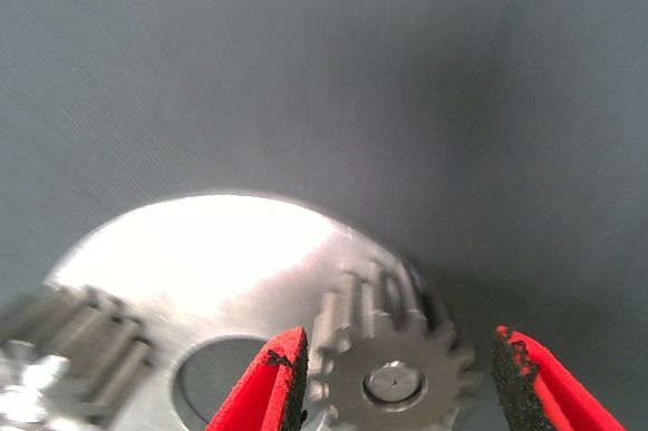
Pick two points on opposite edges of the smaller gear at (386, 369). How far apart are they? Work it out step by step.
Physical size ≈ 4.6 cm
Opposite edges: (325, 295), (434, 427)
Size in the image = √((434 - 325)² + (427 - 295)²) = 171 px
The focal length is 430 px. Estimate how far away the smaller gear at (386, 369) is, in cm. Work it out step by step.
Distance from the camera = focal length · physical size / size in the image = 430 · 4.6 / 171 = 11.6 cm
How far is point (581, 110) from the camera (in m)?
0.119
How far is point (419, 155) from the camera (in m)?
0.122
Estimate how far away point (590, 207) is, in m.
0.129
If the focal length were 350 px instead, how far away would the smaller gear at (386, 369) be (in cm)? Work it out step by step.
Distance from the camera = focal length · physical size / size in the image = 350 · 4.6 / 171 = 9.4 cm
